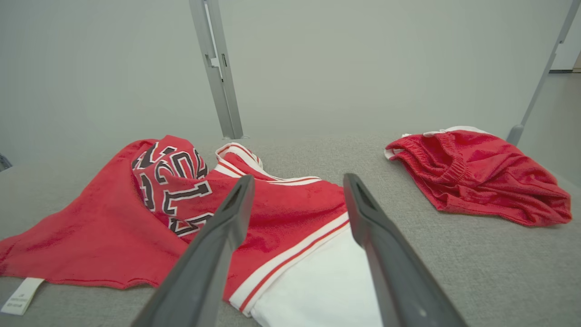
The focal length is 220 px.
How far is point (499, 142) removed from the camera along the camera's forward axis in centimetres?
31.7

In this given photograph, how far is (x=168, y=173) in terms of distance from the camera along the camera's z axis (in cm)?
20.1

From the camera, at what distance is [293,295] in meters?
0.176

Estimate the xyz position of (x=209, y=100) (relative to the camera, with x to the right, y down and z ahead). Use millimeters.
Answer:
(-267, -201, 726)

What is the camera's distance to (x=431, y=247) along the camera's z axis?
0.215m

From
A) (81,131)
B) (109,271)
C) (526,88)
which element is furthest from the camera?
(81,131)

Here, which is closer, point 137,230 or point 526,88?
point 137,230

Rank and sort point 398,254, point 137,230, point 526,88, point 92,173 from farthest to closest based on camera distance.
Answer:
point 526,88
point 92,173
point 137,230
point 398,254

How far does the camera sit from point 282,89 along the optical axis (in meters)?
0.699

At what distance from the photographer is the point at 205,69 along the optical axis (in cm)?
67.5

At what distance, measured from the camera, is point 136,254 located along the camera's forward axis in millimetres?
221

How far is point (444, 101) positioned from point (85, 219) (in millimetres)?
898

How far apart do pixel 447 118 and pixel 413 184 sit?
0.589 meters

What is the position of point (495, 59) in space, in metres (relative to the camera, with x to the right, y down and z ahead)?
(0.599, -0.302, 0.636)

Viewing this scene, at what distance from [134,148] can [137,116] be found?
20.82 inches

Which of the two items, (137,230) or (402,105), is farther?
(402,105)

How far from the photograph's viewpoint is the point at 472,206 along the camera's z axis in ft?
0.802

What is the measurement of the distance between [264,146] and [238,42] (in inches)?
15.38

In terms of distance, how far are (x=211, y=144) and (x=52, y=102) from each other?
29.89 inches

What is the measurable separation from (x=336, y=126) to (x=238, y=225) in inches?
27.80

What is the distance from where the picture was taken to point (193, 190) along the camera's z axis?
0.195 metres

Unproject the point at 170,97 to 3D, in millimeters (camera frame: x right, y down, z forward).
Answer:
(-393, -210, 724)

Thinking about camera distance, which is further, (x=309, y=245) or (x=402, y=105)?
(x=402, y=105)
